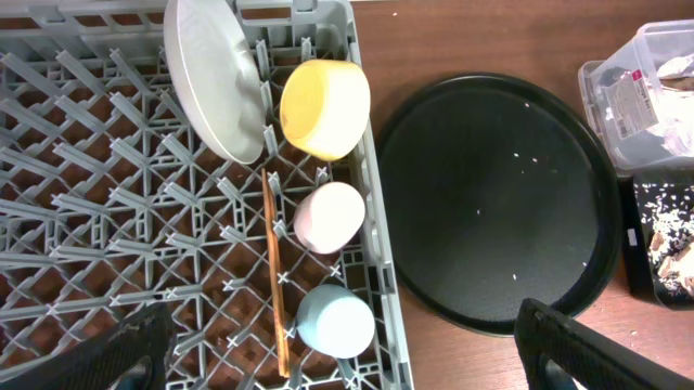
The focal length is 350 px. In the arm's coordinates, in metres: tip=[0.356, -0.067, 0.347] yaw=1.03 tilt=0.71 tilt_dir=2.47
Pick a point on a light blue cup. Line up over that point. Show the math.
Light blue cup: pixel (337, 321)
Going straight down, the gripper lands at: (317, 294)
Gap right in the image ≈ 0.020 m
Gap up in the image ≈ -0.023 m
Image right, in the arm's axes = (cos(yaw), sin(yaw)) = (cos(1.03), sin(1.03)) = (0.515, 0.857)
Image up, in the arm's axes = (-sin(yaw), cos(yaw)) = (-0.857, 0.515)
Move = gap right * image right + gap up * image up = 0.020 * (0.515, 0.857) + (-0.023) * (-0.857, 0.515) = (0.030, 0.005) m
New position = tip + move = (0.356, -0.067) + (0.030, 0.005) = (0.386, -0.062) m
Distance to move = sqrt(0.030^2 + 0.005^2) = 0.030 m
Already lined up (within 0.02 m)? 0.030 >= 0.02, so no
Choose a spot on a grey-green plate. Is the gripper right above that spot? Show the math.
Grey-green plate: pixel (211, 75)
Going straight down, the gripper lands at: (317, 294)
Gap right in the image ≈ -0.119 m
Gap up in the image ≈ 0.227 m
Image right, in the arm's axes = (cos(yaw), sin(yaw)) = (cos(1.03), sin(1.03)) = (0.515, 0.857)
Image up, in the arm's axes = (-sin(yaw), cos(yaw)) = (-0.857, 0.515)
Move = gap right * image right + gap up * image up = -0.119 * (0.515, 0.857) + 0.227 * (-0.857, 0.515) = (-0.256, 0.015) m
New position = tip + move = (0.356, -0.067) + (-0.256, 0.015) = (0.100, -0.052) m
Distance to move = sqrt((-0.256)^2 + 0.015^2) = 0.256 m
Lined up (within 0.02 m)? 0.256 >= 0.02, so no
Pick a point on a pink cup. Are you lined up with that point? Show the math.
Pink cup: pixel (330, 217)
Going straight down, the gripper lands at: (317, 294)
Gap right in the image ≈ 0.010 m
Gap up in the image ≈ 0.076 m
Image right, in the arm's axes = (cos(yaw), sin(yaw)) = (cos(1.03), sin(1.03)) = (0.515, 0.857)
Image up, in the arm's axes = (-sin(yaw), cos(yaw)) = (-0.857, 0.515)
Move = gap right * image right + gap up * image up = 0.010 * (0.515, 0.857) + 0.076 * (-0.857, 0.515) = (-0.060, 0.048) m
New position = tip + move = (0.356, -0.067) + (-0.060, 0.048) = (0.296, -0.019) m
Distance to move = sqrt((-0.060)^2 + 0.048^2) = 0.077 m
Lined up (within 0.02 m)? 0.077 >= 0.02, so no
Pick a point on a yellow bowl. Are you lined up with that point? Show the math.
Yellow bowl: pixel (324, 108)
Going straight down, the gripper lands at: (317, 294)
Gap right in the image ≈ 0.002 m
Gap up in the image ≈ 0.185 m
Image right, in the arm's axes = (cos(yaw), sin(yaw)) = (cos(1.03), sin(1.03)) = (0.515, 0.857)
Image up, in the arm's axes = (-sin(yaw), cos(yaw)) = (-0.857, 0.515)
Move = gap right * image right + gap up * image up = 0.002 * (0.515, 0.857) + 0.185 * (-0.857, 0.515) = (-0.158, 0.097) m
New position = tip + move = (0.356, -0.067) + (-0.158, 0.097) = (0.198, 0.030) m
Distance to move = sqrt((-0.158)^2 + 0.097^2) = 0.185 m
Lined up (within 0.02 m)? 0.185 >= 0.02, so no
